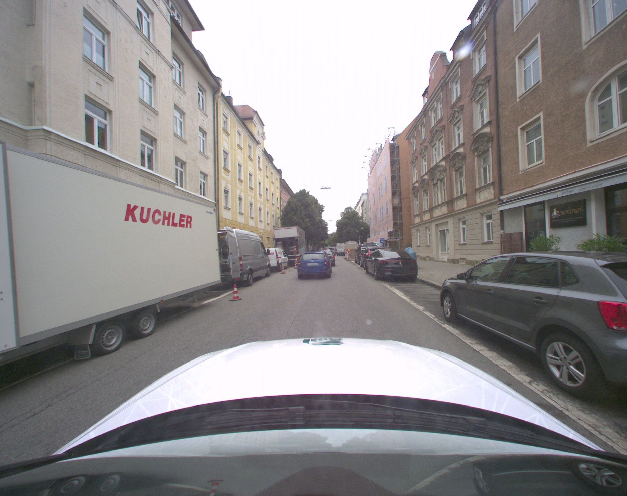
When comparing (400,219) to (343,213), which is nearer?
(400,219)

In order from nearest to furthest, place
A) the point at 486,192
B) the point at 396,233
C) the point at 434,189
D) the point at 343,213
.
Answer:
the point at 486,192 → the point at 434,189 → the point at 396,233 → the point at 343,213

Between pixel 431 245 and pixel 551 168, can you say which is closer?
pixel 551 168

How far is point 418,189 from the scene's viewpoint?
975 inches

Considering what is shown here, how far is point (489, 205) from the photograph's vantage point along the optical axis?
1370 centimetres

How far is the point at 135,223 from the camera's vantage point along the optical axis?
459 centimetres

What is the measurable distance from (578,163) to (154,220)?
13.6 m

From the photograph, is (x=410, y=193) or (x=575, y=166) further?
(x=410, y=193)

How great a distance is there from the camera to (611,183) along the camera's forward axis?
738 centimetres

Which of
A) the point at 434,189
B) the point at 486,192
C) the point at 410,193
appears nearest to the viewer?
the point at 486,192

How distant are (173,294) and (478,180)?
55.2ft

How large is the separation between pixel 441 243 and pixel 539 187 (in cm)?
1101

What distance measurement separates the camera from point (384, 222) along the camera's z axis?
36.0m

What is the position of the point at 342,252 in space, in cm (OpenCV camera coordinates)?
(612, 93, 5134)

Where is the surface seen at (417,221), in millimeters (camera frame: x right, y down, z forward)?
(11118, -2786, 25889)

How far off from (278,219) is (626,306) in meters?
46.4

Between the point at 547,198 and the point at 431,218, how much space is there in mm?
11951

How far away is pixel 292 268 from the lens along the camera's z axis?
67.5 ft

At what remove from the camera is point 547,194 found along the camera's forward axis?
9.64 metres

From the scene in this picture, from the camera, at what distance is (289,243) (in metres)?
26.7

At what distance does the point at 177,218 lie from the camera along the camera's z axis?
5.80m

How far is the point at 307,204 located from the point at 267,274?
29847 mm

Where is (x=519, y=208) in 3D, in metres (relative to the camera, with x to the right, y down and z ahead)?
(9.96, -1.87, 11.59)
